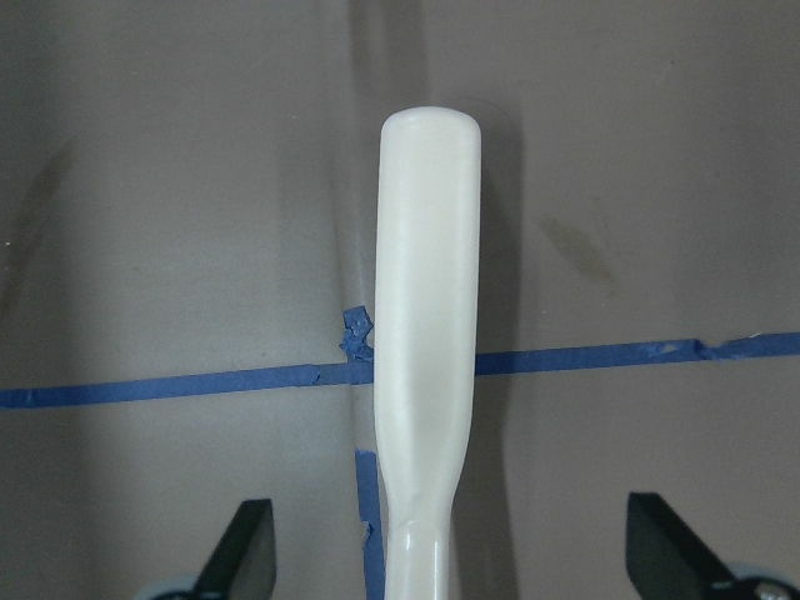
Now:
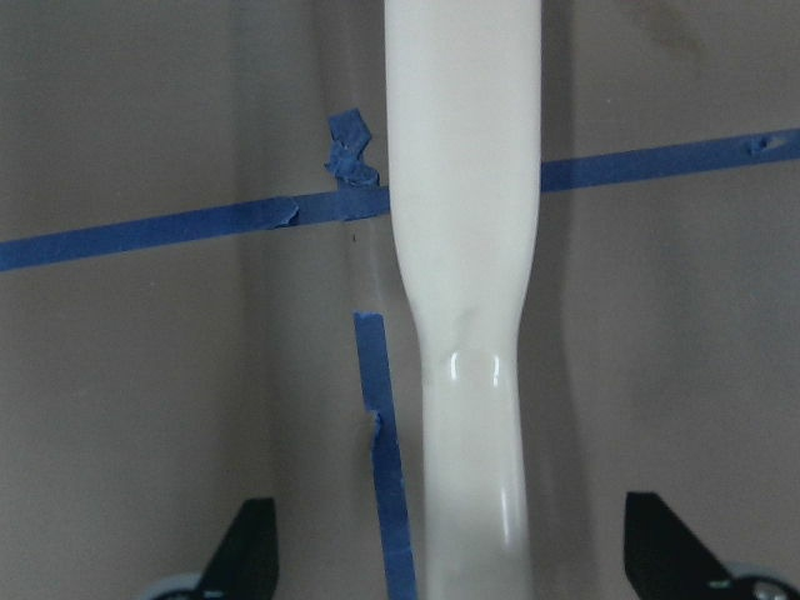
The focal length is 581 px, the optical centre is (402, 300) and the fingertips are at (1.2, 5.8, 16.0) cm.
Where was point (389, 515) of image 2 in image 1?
[373, 597]
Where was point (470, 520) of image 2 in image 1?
out of view
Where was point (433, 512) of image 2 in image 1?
out of view
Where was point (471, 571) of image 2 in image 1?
out of view
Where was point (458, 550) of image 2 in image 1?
out of view
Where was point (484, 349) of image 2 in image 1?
[427, 522]
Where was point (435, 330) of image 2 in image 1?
[396, 504]
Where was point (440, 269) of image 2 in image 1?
[404, 459]
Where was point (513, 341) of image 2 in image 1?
[447, 515]
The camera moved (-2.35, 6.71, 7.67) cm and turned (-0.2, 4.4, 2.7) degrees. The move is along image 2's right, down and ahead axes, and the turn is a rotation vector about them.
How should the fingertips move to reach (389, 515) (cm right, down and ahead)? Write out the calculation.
In image 1: (373, 597)
Lens distortion: small
With the camera's turn undone = (373, 597) rotated by (0.2, -4.4, -2.7) degrees = (342, 598)
Parallax in y = 598 - 515 = 83 px
Pixels from centre = 598 - 300 = 298 px
Depth = (focal length * move down - pixels from centre * move ahead) / parallax = (581 * 6.71 - 298 * 7.67) / 83 = (3898.51 - 2285.66) / 83 = 1612.85 / 83 = 19.4 cm
Right of the camera = (x - centre x) * depth / focal length = (389 - 402) * 19.4 / 581 = -0.4 cm
Down from the camera = (y - centre y) * depth / focal length = (515 - 300) * 19.4 / 581 = 7.2 cm
From the fingertips = (right, down, depth) - fingertips = (-0.4, 7.2, 19.4) - (1.2, 5.8, 16.0) = (-1.6, 1.4, 3.4) cm
Is that point where the fingertips would close? no
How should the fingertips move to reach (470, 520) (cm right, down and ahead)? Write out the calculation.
In image 1: out of view, so can't triangulate
Estimated depth: about 14.8 cm
Right of the camera = (x - centre x) * depth / focal length = (470 - 402) * 14.8 / 581 = 1.7 cm
Down from the camera = (y - centre y) * depth / focal length = (520 - 300) * 14.8 / 581 = 5.6 cm
From the fingertips = (right, down, depth) - fingertips = (1.7, 5.6, 14.8) - (1.2, 5.8, 16.0) = (0.5, -0.2, -1.2) cm
Is that point where the fingertips would close? yes
